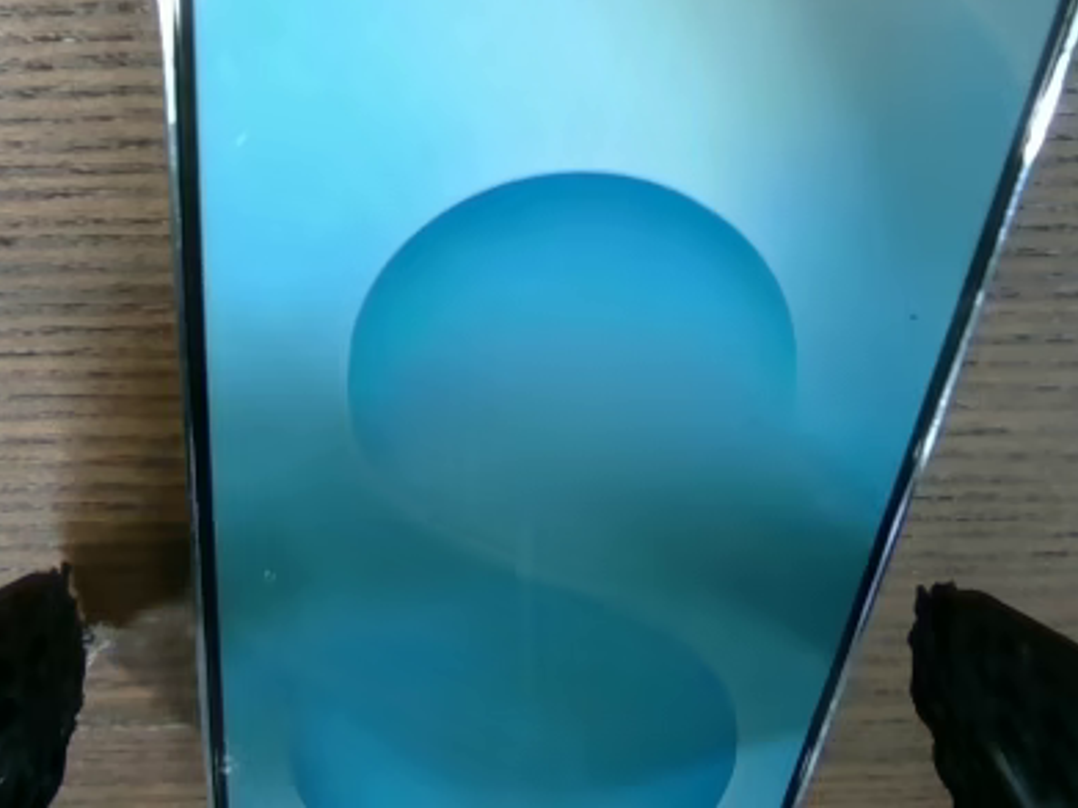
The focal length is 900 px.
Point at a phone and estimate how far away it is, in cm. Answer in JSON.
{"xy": [616, 73], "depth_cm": 7.2}
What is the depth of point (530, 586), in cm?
9.2
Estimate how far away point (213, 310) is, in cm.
7.9
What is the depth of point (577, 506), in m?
0.088
